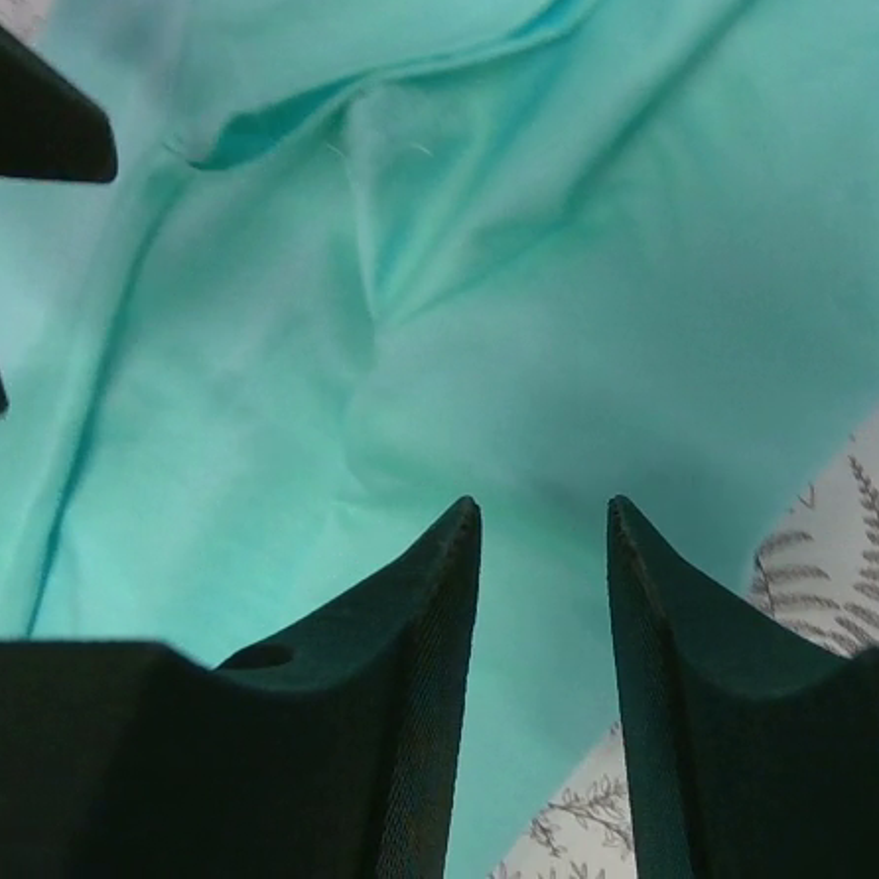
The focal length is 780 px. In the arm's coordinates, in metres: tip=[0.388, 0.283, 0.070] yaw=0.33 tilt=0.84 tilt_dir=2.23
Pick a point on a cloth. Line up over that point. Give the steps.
Cloth: pixel (540, 227)
Where the gripper would land: (596, 482)
Gap right in the image ≈ -0.012 m
Gap up in the image ≈ 0.059 m
Image right, in the arm's axes = (cos(yaw), sin(yaw)) = (cos(0.33), sin(0.33)) = (0.946, 0.324)
Image up, in the arm's axes = (-sin(yaw), cos(yaw)) = (-0.324, 0.946)
Move = gap right × image right + gap up × image up = -0.012 × (0.946, 0.324) + 0.059 × (-0.324, 0.946) = (-0.030, 0.052) m
New position = tip + move = (0.388, 0.283) + (-0.030, 0.052) = (0.358, 0.335) m
Distance to move = √((-0.030)² + 0.052²) = 0.060 m
Lined up before the move (within 0.02 m)? 0.060 ≥ 0.02, so no
